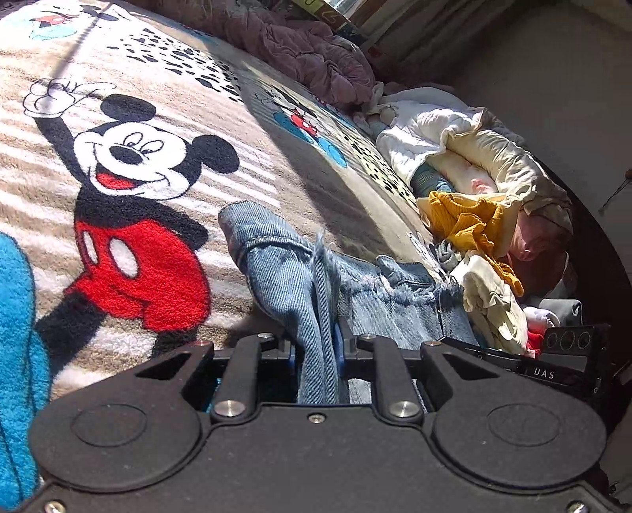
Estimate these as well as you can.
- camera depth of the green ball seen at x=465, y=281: Can't see any green ball.
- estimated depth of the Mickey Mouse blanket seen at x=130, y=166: 18.1 cm.
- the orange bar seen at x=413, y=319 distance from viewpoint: Orange bar not found.
